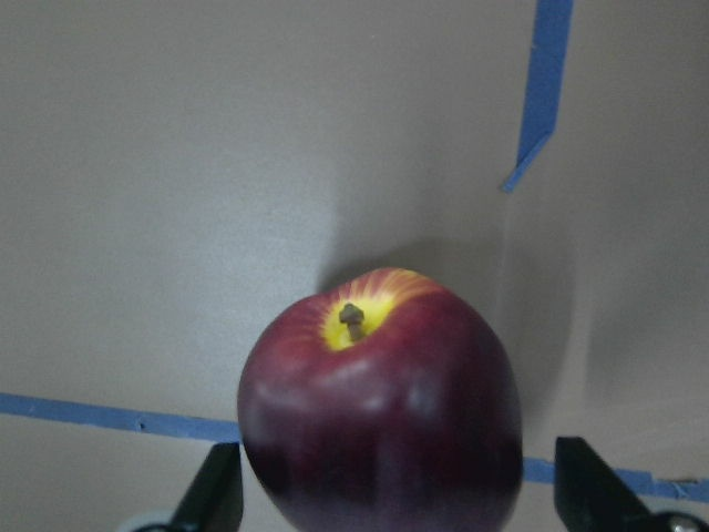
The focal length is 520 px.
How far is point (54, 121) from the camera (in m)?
0.176
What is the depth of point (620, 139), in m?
0.150
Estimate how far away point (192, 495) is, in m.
0.116
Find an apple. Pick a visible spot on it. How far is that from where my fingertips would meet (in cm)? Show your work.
Where the fingertips would meet: at (394, 451), depth ≈ 16.0 cm
Apple: at (378, 403), depth ≈ 11.7 cm
Forward = object depth - fingertip depth = 11.7 - 16.0 = -4.3 cm
Right of the fingertips ≈ -0.7 cm
Down from the fingertips ≈ -2.6 cm
Distance = sqrt(forward^2 + right^2 + down^2) = sqrt((-4.3)^2 + (-0.7)^2 + (-2.6)^2) = 5.1 cm
